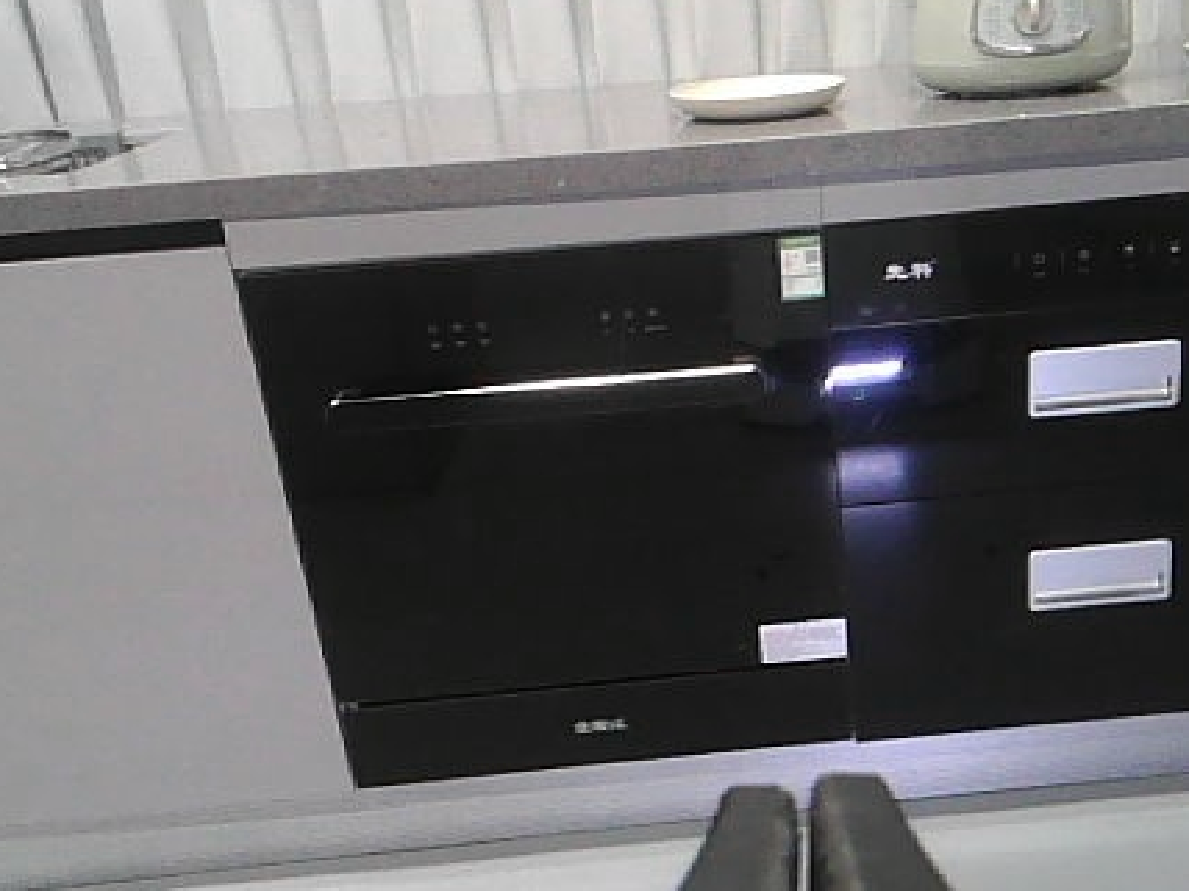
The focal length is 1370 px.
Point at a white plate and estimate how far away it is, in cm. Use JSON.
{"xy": [793, 92], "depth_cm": 143.2}
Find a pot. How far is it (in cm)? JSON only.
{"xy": [1004, 29], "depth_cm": 141.0}
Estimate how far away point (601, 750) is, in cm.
161.5
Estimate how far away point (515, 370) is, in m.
1.420
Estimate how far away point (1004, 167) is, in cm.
136.8
